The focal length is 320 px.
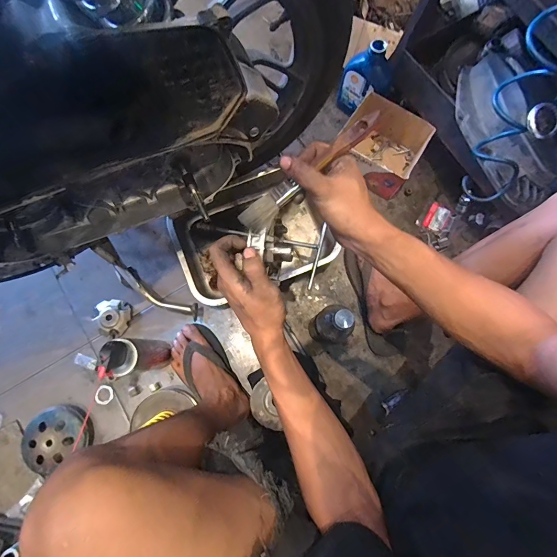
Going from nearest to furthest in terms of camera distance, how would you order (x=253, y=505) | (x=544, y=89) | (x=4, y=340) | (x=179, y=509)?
(x=179, y=509)
(x=253, y=505)
(x=544, y=89)
(x=4, y=340)

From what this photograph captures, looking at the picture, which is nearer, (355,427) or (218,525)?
(218,525)

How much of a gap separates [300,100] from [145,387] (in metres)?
0.71

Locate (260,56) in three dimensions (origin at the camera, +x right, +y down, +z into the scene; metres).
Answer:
(-0.032, -0.392, 0.572)

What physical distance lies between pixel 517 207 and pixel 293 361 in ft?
1.86

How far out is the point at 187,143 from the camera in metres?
0.43

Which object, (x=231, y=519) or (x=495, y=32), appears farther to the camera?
(x=495, y=32)

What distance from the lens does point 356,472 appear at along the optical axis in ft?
1.24

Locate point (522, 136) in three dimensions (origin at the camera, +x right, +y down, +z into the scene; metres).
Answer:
(0.458, -0.266, 0.609)

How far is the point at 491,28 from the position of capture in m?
0.78

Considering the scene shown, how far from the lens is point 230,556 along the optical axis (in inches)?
11.51

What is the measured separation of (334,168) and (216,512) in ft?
1.21

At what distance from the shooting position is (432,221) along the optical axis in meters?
0.85

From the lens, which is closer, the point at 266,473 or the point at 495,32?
the point at 266,473

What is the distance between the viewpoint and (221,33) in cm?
30.3

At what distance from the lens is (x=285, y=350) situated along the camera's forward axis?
38.8 centimetres

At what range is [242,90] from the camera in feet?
1.24

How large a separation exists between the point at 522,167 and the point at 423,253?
45.5 cm

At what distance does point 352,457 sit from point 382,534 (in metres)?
0.08

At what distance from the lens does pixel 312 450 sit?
368mm

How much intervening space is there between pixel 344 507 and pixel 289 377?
0.15 m

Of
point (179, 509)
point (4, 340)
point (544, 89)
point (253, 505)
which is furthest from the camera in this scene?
point (4, 340)

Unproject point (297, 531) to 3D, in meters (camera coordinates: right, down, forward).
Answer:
(0.019, 0.261, 0.334)
